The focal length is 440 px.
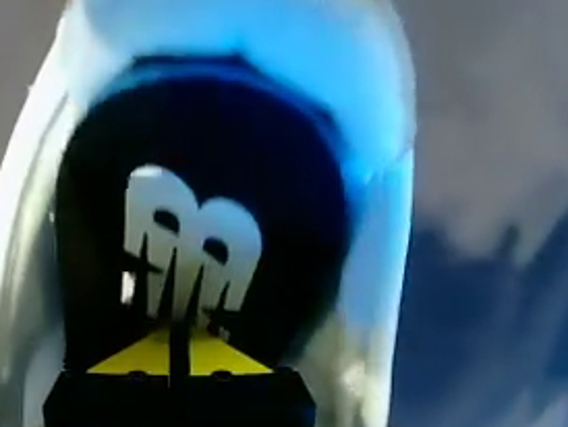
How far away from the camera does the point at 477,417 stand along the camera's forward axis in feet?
0.66

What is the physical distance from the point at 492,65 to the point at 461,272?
9.1 cm

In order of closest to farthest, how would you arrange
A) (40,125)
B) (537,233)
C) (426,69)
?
(40,125), (426,69), (537,233)

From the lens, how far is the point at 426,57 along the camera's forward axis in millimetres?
168

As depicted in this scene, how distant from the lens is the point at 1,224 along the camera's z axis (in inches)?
2.78

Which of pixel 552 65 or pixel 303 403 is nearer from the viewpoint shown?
pixel 303 403

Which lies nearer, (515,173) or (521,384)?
(515,173)

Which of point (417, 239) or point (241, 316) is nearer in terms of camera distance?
point (241, 316)

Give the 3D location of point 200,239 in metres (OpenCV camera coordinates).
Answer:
(-0.017, 0.005, 0.088)

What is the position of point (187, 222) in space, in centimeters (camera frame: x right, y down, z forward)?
(-1.9, 0.2, 8.5)

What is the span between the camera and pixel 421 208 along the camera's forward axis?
17.5 centimetres

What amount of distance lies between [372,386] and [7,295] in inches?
2.99

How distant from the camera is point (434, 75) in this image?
169mm

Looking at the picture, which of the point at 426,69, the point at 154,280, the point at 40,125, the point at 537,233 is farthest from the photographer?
the point at 537,233

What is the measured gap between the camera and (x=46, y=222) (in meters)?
0.08

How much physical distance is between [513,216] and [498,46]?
3.00 inches

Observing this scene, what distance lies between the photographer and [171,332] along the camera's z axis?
104 millimetres

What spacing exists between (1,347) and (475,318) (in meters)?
0.19

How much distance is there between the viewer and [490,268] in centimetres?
18.6

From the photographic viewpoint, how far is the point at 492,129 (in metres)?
0.18

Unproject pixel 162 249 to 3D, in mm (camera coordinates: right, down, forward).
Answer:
(-25, 8, 90)

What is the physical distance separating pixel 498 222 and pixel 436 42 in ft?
0.27

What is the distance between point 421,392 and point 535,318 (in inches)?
2.83
